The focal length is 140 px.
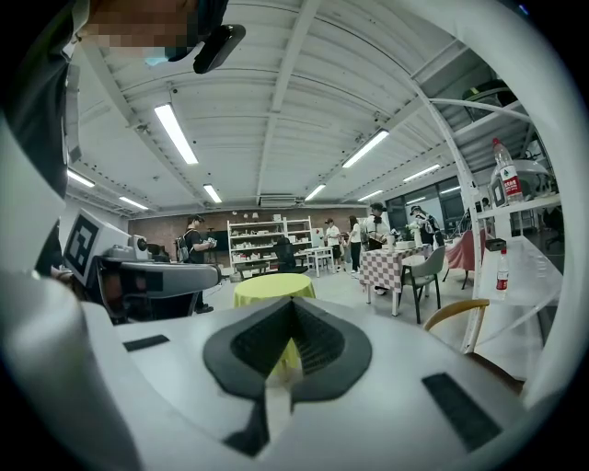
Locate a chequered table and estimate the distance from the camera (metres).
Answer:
[391, 266], 1.323 metres

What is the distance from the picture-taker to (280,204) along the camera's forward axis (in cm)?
484.7

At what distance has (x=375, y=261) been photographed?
158.5 cm

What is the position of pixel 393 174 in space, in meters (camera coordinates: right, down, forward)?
(3.003, -1.722, 3.625)

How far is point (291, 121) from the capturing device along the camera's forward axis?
187.8 centimetres

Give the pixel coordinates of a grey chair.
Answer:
(425,271)

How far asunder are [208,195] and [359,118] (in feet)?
14.743

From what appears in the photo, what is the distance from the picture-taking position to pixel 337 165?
10.871ft

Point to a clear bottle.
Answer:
[503, 176]

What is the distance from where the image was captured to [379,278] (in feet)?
4.894

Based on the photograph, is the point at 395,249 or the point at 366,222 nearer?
the point at 395,249

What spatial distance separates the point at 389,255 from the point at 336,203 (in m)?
4.501

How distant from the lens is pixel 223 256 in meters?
4.377

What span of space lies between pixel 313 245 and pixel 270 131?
3.925 m

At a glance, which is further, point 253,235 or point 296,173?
point 253,235

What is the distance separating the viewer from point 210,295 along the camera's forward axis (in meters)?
2.621

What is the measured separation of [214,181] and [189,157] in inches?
65.96

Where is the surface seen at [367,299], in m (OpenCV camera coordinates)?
(1.027, 1.018, 1.755)

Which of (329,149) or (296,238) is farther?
(296,238)

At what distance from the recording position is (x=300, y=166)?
3237mm
